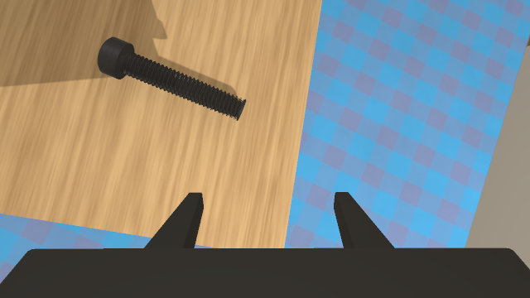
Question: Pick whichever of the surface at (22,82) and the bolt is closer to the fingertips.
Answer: the bolt

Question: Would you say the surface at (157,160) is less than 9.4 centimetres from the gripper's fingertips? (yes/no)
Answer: no

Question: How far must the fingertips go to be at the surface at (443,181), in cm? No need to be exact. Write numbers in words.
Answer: twenty-four centimetres

